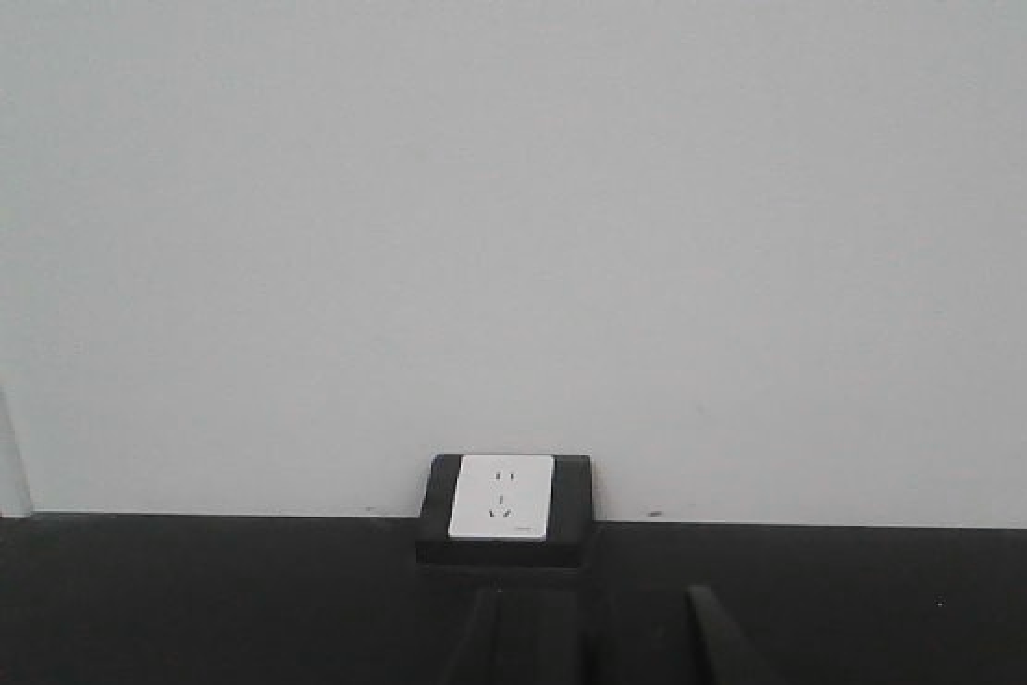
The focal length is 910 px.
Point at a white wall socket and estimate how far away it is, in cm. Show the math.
Location: (504, 489)
Edge pixels: (454, 498), (550, 498)
Size in pixels = 550 - 454 = 96 px
Real size ≈ 8.6 cm
Distance from the camera = focal length · real size / size in pixels = 910 · 8.6 / 96 = 81.5 cm
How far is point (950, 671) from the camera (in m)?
0.637
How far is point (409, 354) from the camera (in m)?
0.833
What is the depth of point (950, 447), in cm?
80.9
